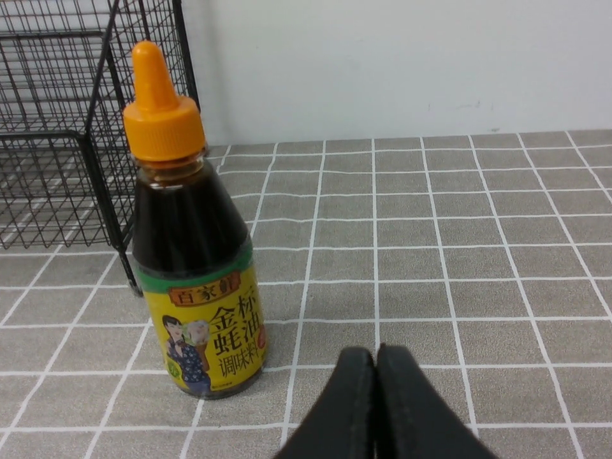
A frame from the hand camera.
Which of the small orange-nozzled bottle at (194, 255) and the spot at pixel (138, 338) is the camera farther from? the spot at pixel (138, 338)
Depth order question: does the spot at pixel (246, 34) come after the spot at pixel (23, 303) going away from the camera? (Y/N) Y
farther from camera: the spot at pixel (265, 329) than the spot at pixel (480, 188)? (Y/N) N
